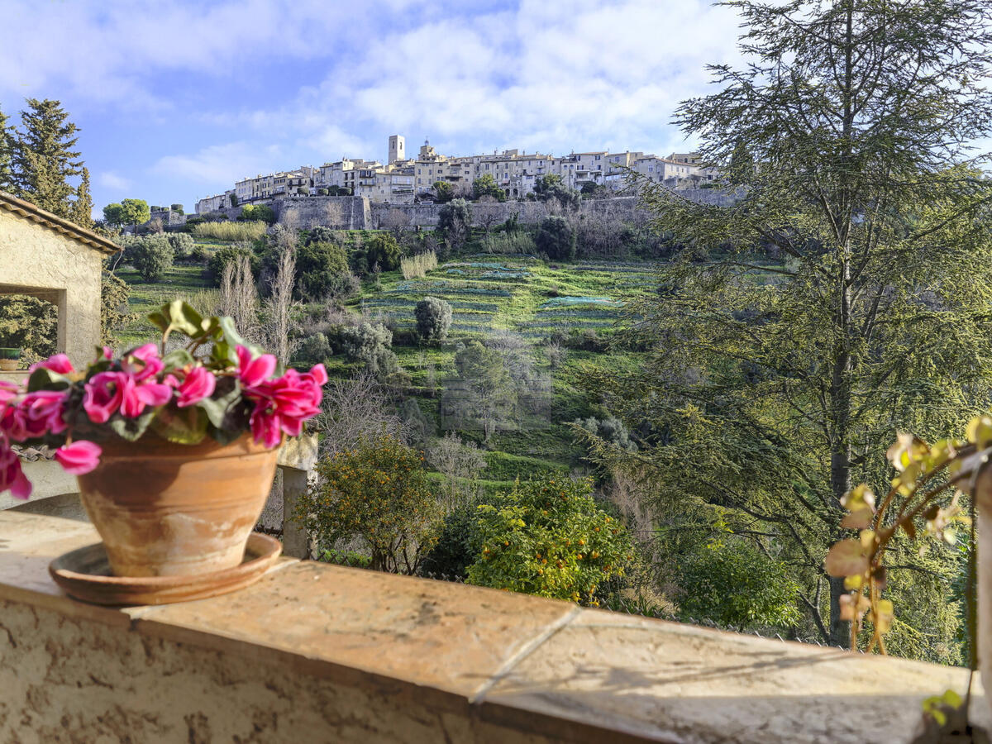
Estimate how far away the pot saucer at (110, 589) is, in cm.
93.3
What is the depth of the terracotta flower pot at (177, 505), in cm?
90.6
